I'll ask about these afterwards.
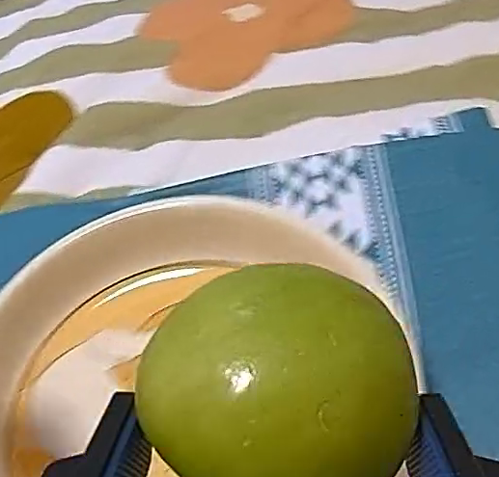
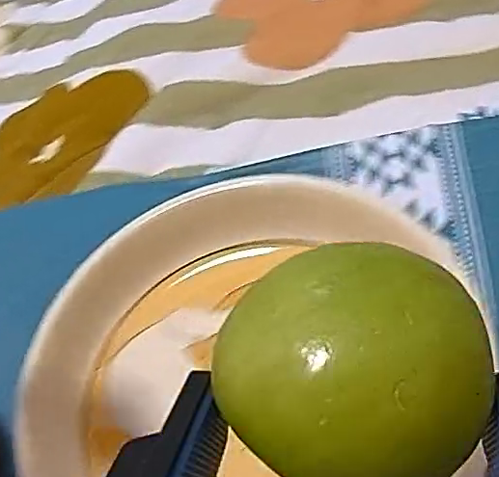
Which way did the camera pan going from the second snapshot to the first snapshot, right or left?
Right
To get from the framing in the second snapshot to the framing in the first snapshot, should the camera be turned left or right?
Right
